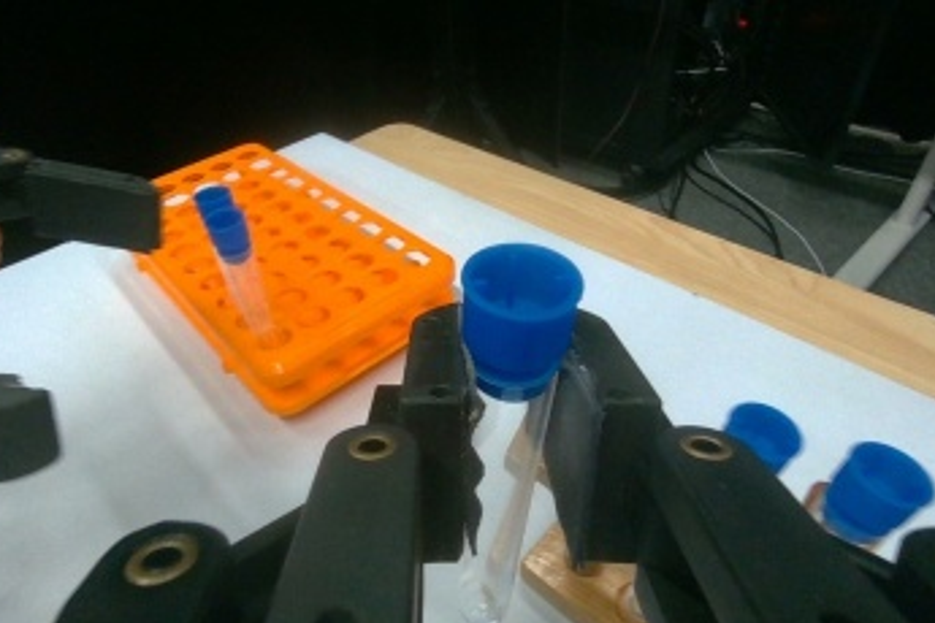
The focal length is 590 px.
The estimated depth of the blue-capped test tube at 226,223 from the camera is nine inches.
